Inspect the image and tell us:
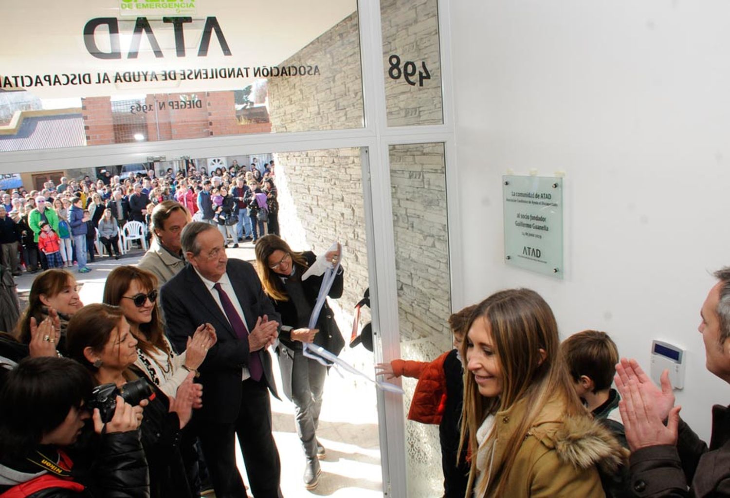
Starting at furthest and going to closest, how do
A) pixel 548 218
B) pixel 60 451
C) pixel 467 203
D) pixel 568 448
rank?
pixel 467 203, pixel 548 218, pixel 60 451, pixel 568 448

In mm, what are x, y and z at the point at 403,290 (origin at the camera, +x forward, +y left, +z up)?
(3137, -222, -240)

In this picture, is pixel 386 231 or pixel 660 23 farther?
pixel 386 231

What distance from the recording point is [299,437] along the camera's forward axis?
3604mm

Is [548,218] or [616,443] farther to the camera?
[548,218]

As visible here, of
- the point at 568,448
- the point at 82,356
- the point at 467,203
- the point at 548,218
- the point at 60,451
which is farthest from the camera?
the point at 467,203

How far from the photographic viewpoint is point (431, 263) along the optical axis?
10.5 ft

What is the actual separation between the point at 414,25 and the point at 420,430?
2.36 m

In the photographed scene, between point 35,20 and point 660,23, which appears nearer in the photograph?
point 660,23

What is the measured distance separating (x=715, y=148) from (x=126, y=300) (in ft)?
7.81

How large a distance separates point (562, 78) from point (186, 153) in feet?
5.65

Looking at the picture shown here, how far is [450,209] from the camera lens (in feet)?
10.2

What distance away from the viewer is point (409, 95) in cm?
294

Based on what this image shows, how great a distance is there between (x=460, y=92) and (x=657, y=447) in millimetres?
2062

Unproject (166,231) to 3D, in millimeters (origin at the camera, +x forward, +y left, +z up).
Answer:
(3166, 1164, 100)

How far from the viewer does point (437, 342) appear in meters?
3.25

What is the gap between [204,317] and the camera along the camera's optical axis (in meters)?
2.79

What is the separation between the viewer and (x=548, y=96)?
2305 mm

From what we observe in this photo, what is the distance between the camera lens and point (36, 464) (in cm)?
151

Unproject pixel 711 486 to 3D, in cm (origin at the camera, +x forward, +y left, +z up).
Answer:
(127, -81, -56)

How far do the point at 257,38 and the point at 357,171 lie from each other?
93 centimetres

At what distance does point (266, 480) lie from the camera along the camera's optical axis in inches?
121

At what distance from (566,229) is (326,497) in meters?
2.34
